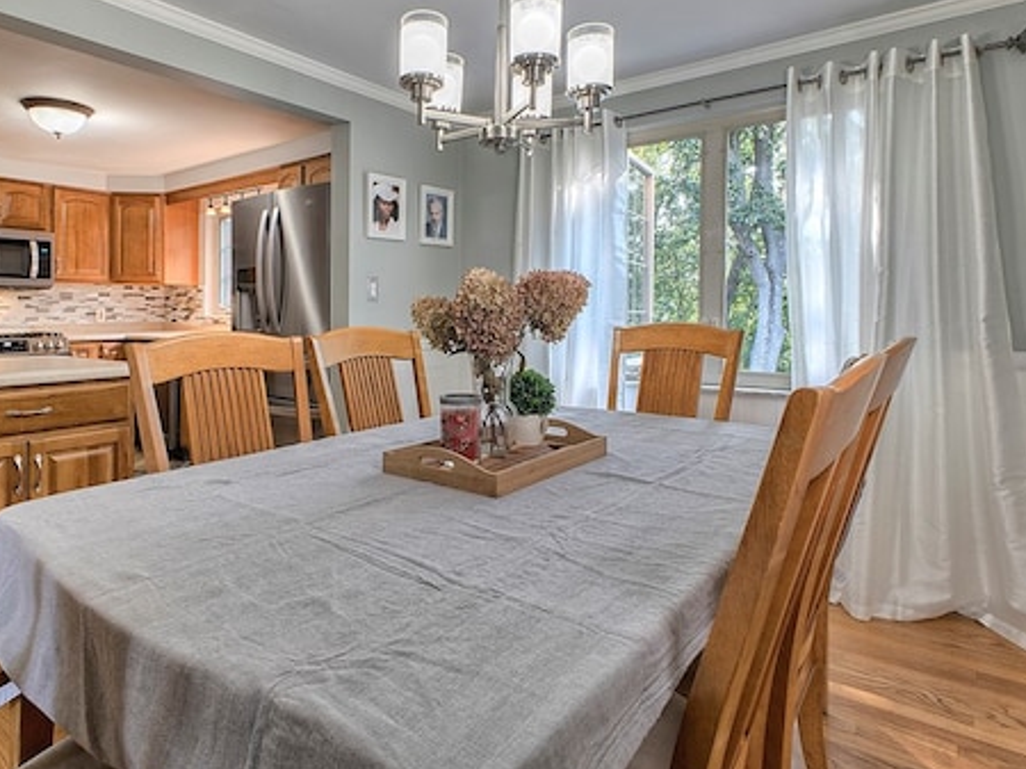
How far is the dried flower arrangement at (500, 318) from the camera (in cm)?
138.6
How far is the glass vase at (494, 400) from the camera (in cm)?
147.4
